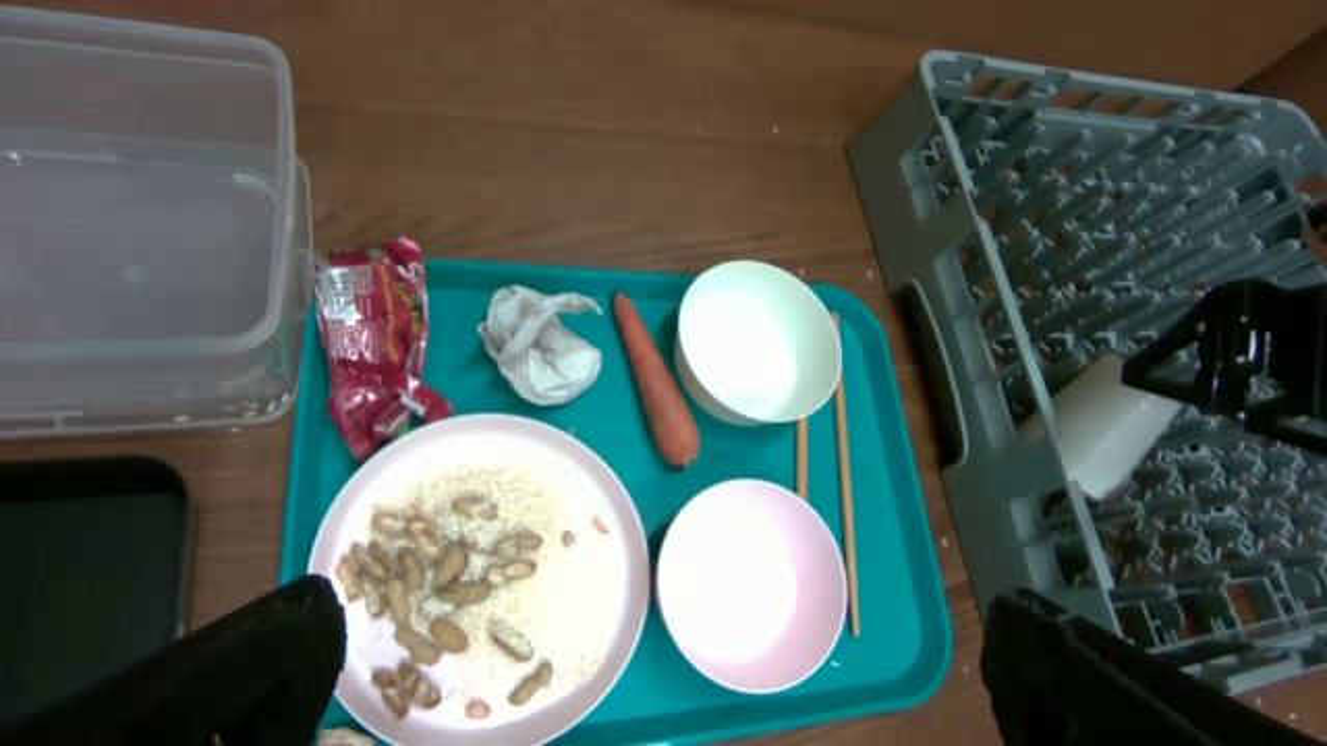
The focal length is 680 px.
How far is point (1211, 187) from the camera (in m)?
0.71
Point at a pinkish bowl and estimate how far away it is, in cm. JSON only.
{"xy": [757, 581], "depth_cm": 43.0}
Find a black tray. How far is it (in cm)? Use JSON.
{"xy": [86, 560], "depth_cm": 34.0}
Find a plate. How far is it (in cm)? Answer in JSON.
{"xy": [560, 541], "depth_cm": 40.8}
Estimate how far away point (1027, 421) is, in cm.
46.2
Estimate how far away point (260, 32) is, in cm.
48.8
